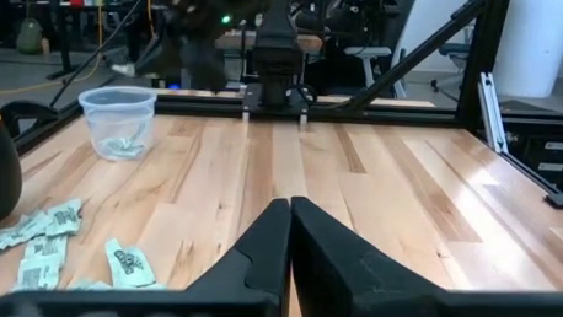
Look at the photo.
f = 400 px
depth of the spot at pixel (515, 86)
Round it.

447 centimeters

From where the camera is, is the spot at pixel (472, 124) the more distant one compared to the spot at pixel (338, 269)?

yes

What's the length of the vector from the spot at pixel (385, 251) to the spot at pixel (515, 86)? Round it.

483 centimeters

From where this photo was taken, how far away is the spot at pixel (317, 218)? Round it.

9 centimeters

